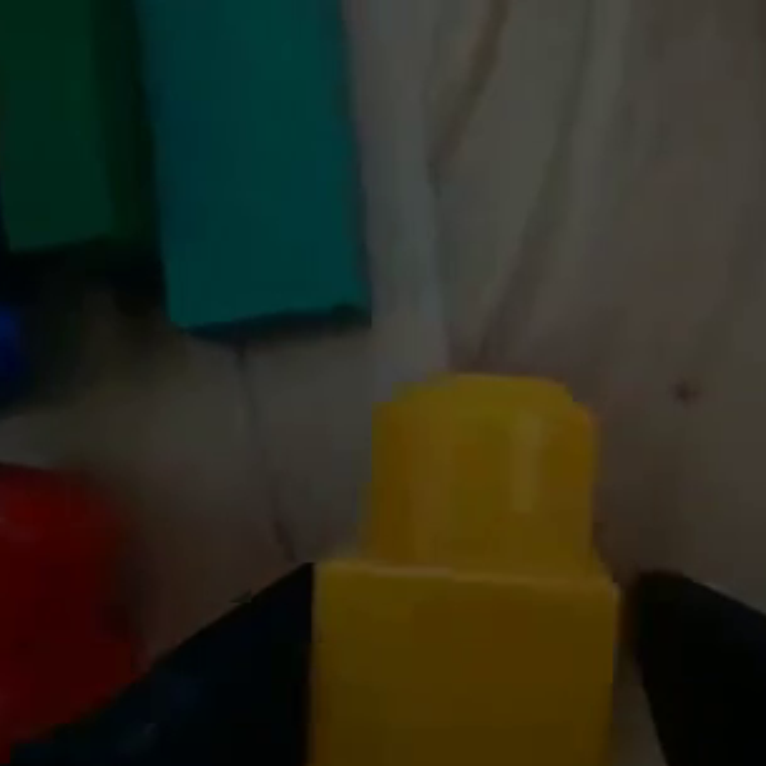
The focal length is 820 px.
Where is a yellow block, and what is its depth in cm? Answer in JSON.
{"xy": [465, 636], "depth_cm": 8.0}
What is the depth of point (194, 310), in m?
0.097
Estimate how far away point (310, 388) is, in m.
0.111
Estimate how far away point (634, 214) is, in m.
0.104
